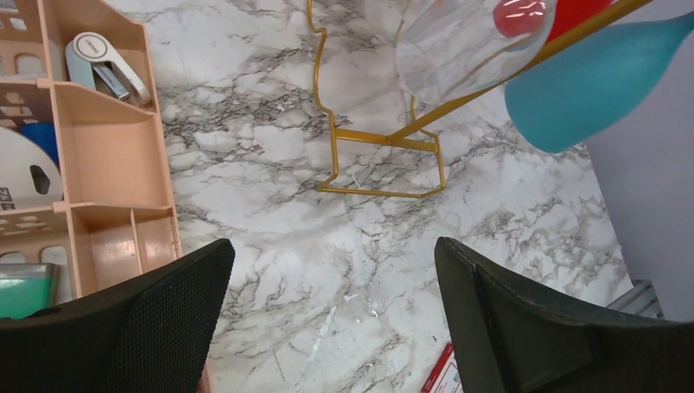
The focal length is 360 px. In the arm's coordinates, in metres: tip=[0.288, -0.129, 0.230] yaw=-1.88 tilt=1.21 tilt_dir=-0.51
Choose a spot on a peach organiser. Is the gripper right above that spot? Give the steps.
Peach organiser: pixel (111, 223)
Spot straight below the gripper: (229, 279)
Error right in the picture: about -0.098 m
Error up in the picture: about 0.038 m
Picture right, in the arm's axes = (cos(yaw), sin(yaw)) = (cos(-1.88), sin(-1.88)) = (-0.304, -0.953)
Picture up, in the arm's axes = (-sin(yaw), cos(yaw)) = (0.953, -0.304)
Move = error right * picture right + error up * picture up = -0.098 * (-0.304, -0.953) + 0.038 * (0.953, -0.304) = (0.066, 0.082) m
Goal = tip + move = (0.288, -0.129) + (0.066, 0.082) = (0.354, -0.047) m
Distance to move = sqrt(0.066^2 + 0.082^2) = 0.105 m
Lined up (within 0.02 m)? 0.105 >= 0.02, so no
